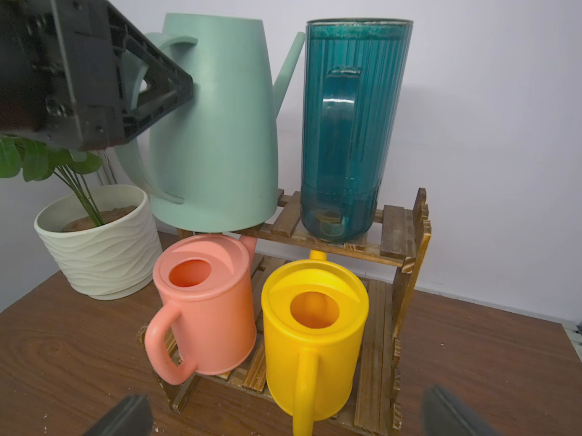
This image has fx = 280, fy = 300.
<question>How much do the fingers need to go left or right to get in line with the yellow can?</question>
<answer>3.3 centimetres to the right, roughly.</answer>
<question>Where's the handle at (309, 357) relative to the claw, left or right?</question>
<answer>It's right for the handle at (309, 357).</answer>
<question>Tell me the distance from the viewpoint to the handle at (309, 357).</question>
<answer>Around 21.1 centimetres.</answer>
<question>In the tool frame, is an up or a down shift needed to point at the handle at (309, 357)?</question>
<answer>Go down.</answer>
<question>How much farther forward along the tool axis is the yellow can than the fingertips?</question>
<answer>About 14.4 centimetres, forward only.</answer>
